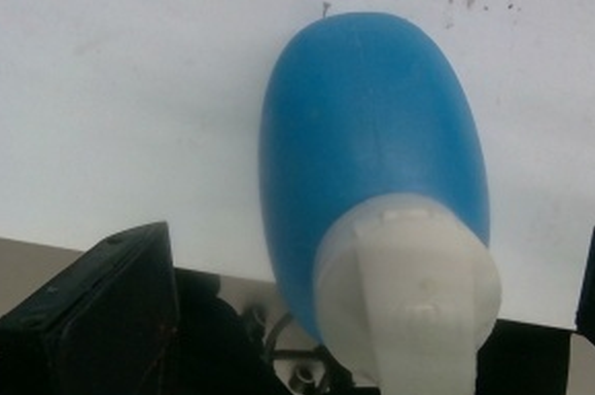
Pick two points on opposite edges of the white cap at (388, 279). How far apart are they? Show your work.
Real size ≈ 3.3 cm
Edge pixels: (335, 222), (475, 372)
Size in the image = √((475 - 335)² + (372 - 222)²) = 205 px
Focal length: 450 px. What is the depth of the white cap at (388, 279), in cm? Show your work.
Depth = focal length × real size / size in the image = 450 × 3.3 / 205 = 7.2 cm
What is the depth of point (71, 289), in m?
0.069
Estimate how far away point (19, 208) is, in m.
0.243
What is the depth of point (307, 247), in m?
0.085
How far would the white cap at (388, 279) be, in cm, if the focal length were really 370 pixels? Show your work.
Depth = focal length × real size / size in the image = 370 × 3.3 / 205 = 6.0 cm
